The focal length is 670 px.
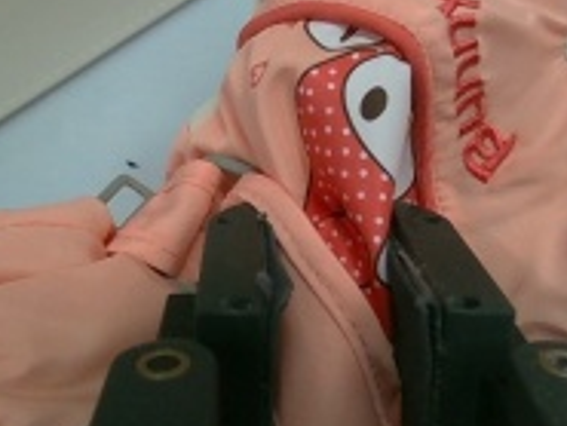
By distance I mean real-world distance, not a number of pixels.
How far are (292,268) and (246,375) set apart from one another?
0.074 feet

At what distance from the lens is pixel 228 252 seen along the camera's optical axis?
89 mm

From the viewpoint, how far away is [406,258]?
0.296 ft

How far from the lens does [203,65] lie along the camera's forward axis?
186 millimetres

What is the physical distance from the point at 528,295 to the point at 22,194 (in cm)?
12.6

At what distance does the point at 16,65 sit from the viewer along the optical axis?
0.559 ft

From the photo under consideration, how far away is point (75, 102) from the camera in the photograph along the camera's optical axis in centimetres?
18.3

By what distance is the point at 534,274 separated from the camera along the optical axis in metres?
0.11

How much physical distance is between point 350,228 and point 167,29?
0.374 ft

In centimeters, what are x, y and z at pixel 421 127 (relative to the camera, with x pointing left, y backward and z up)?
(-2.3, -11.1, 1.4)

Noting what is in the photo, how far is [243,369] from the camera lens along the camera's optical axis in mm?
78

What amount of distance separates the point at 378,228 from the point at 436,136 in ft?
0.08

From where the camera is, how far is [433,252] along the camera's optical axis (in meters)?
0.09

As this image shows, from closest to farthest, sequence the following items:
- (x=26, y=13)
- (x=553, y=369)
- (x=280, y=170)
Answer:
(x=553, y=369) → (x=280, y=170) → (x=26, y=13)

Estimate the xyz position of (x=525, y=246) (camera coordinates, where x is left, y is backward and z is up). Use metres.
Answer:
(-0.041, -0.113, -0.006)

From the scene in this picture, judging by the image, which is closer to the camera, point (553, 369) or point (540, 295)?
point (553, 369)

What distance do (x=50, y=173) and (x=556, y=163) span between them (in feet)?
0.40

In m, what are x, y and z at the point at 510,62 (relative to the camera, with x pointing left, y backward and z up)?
(-0.039, -0.116, 0.026)

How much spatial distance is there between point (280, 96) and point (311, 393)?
0.05 m

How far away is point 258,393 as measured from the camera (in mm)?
79

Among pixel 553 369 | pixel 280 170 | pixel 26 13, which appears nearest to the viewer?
pixel 553 369

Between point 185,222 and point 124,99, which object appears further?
point 124,99

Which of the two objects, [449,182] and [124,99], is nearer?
[449,182]
